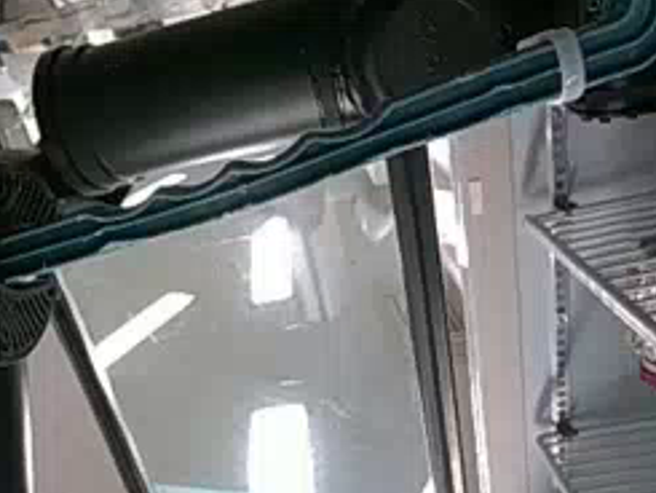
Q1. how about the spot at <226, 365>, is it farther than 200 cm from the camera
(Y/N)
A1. N

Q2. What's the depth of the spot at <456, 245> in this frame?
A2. about 64.1 cm

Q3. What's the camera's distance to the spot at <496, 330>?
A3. about 67.2 cm

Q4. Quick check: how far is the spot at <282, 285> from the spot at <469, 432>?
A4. about 30.0 cm

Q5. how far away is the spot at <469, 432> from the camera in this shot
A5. about 75.2 cm

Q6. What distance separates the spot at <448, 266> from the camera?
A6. about 65.9 cm

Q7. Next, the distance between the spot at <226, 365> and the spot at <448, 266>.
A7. about 37.0 cm

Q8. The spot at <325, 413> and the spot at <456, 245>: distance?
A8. about 36.0 cm

